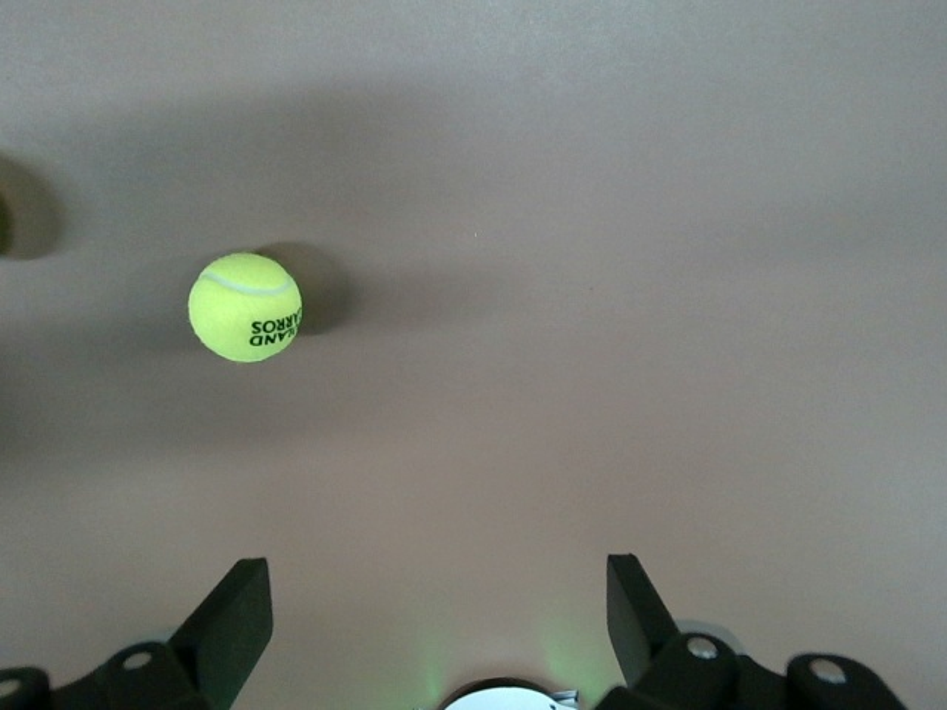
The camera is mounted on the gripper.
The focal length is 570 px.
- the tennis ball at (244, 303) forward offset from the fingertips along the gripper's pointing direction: 0.19 m
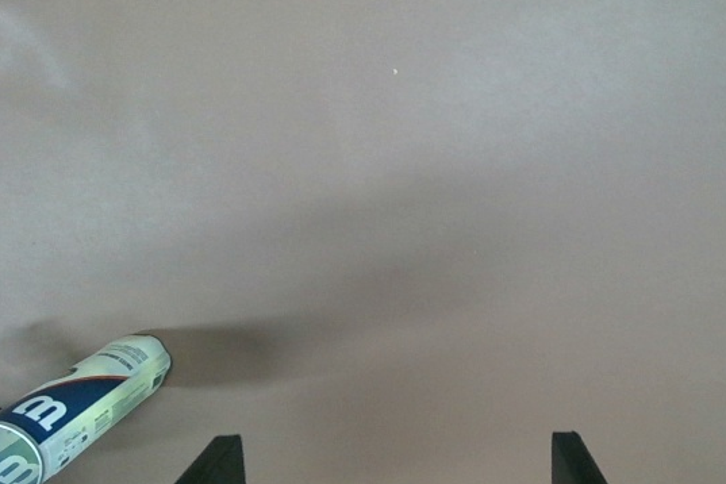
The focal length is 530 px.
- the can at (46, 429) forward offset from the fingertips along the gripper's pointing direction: 0.27 m
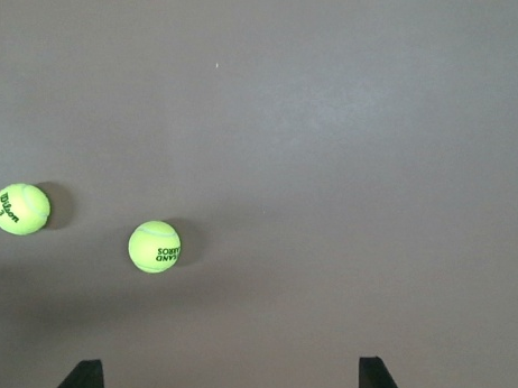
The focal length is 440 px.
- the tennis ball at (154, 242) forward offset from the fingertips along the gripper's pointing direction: 0.40 m
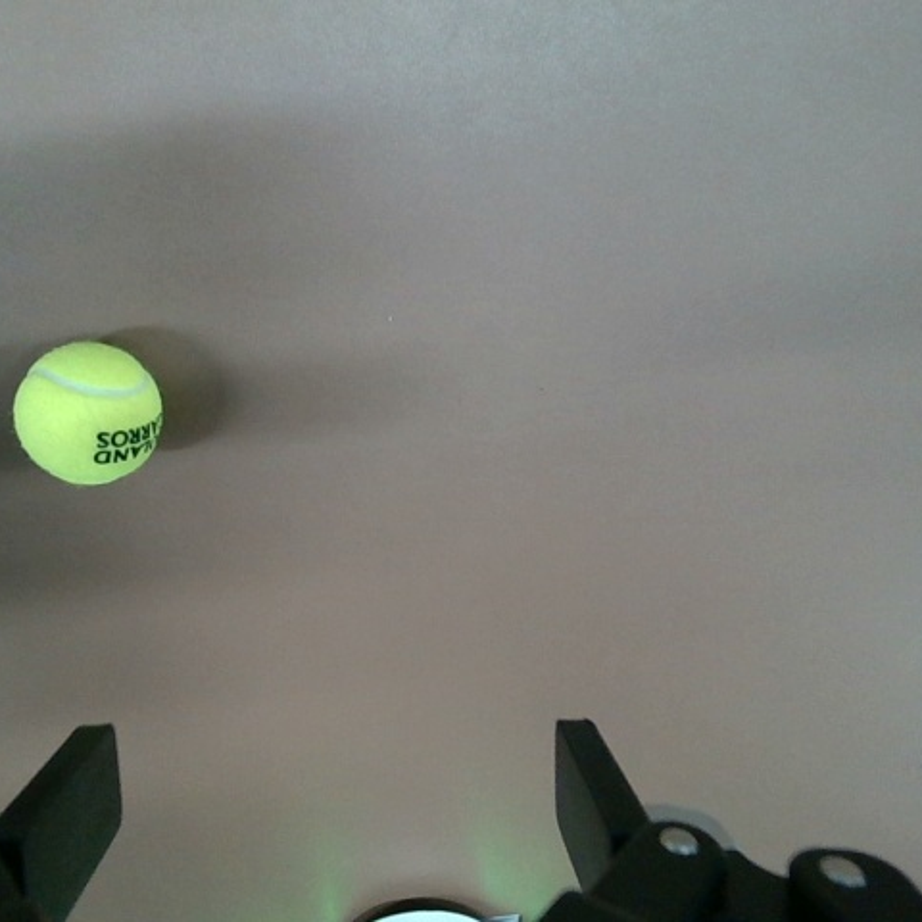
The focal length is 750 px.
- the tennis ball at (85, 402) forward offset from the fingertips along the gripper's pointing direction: 0.18 m
